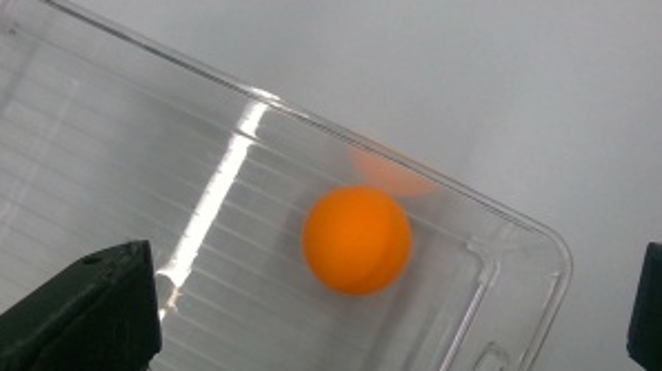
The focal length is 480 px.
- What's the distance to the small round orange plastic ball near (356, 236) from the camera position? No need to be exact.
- 17 cm.
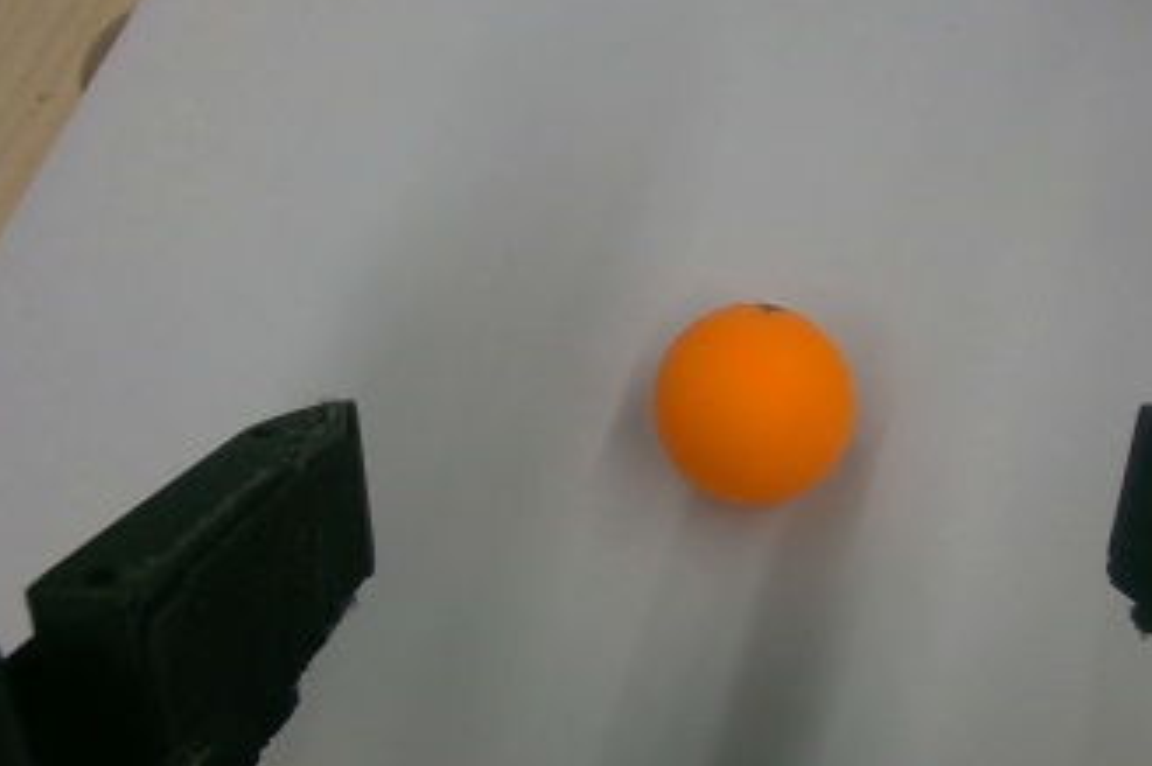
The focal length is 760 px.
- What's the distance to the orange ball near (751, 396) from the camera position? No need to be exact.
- 14 cm.
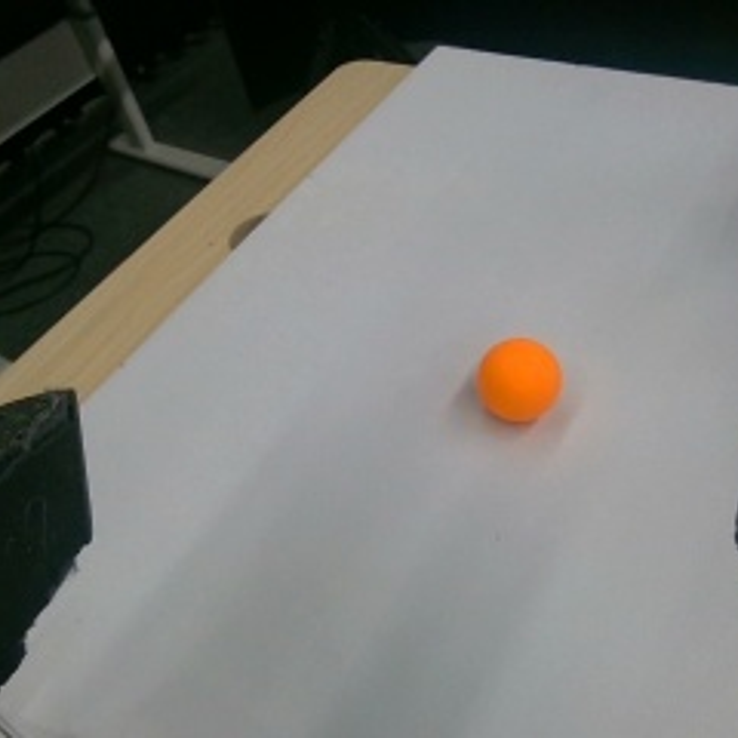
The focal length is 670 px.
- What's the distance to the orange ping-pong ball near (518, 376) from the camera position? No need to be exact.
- 31 cm.
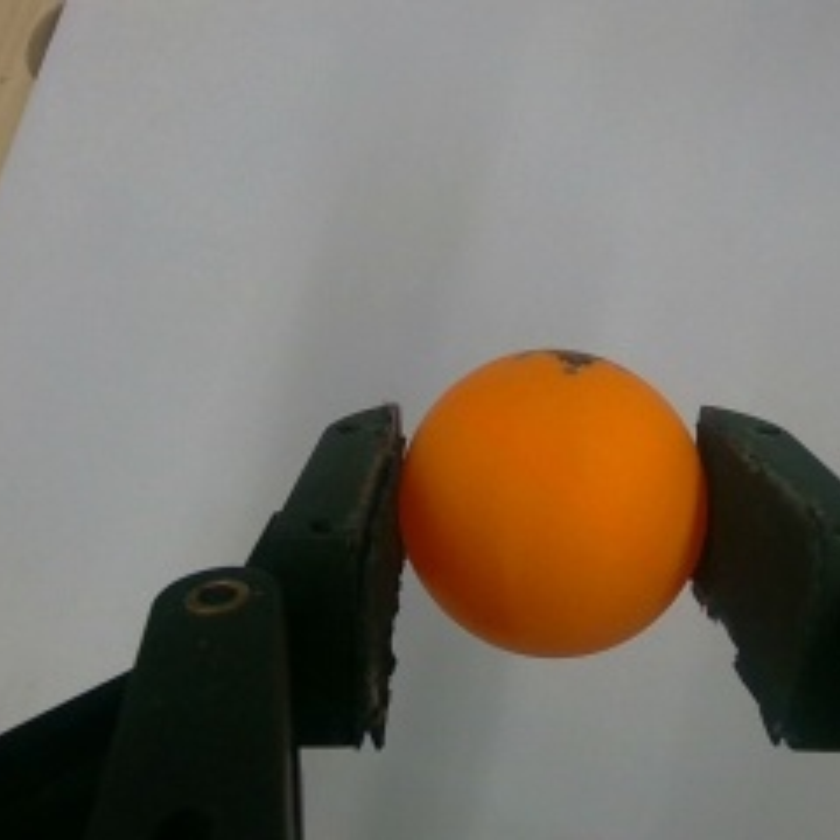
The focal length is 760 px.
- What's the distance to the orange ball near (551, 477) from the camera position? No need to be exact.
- 8 cm.
